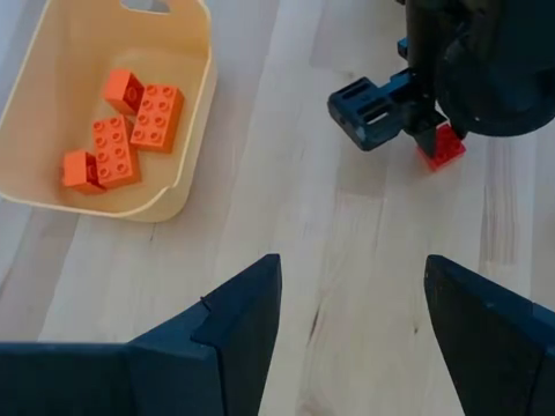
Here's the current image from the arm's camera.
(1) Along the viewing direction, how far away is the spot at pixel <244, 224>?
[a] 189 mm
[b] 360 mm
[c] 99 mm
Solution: b
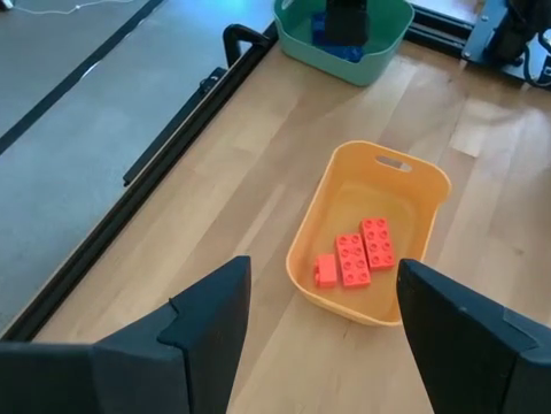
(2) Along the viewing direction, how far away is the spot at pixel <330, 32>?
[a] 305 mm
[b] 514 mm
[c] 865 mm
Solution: b
